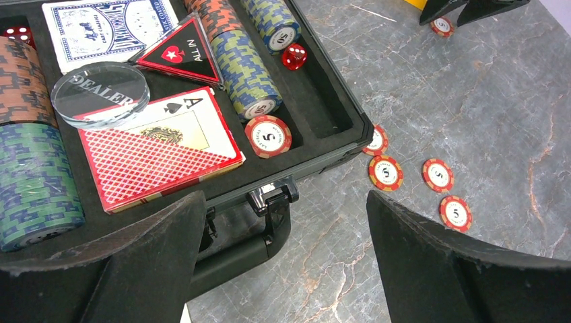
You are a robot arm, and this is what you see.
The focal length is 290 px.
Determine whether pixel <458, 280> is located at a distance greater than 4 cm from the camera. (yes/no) Yes.
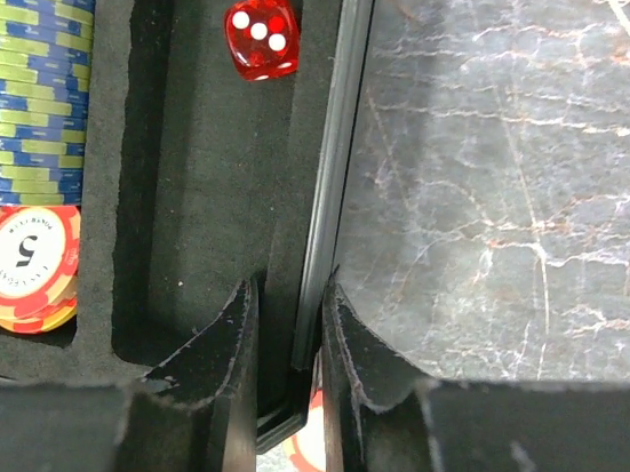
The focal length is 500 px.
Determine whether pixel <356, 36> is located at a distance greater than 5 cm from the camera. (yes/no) Yes.
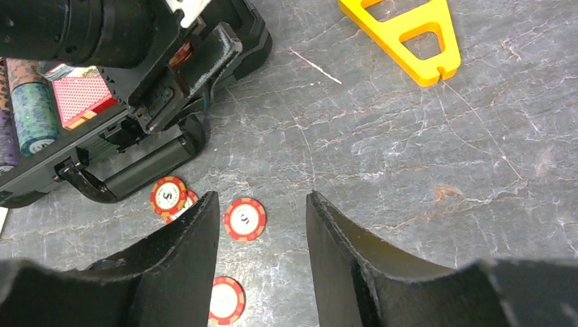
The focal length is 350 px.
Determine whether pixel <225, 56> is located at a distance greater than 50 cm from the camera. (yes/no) No.
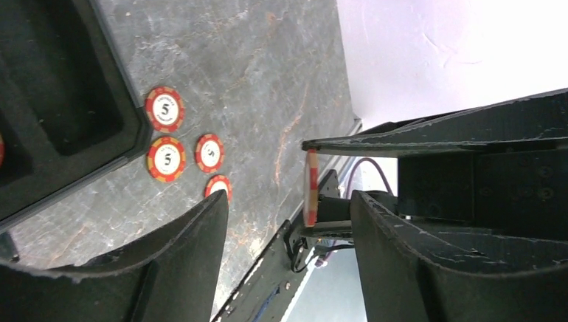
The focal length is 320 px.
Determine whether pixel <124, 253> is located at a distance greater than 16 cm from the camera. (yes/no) No.
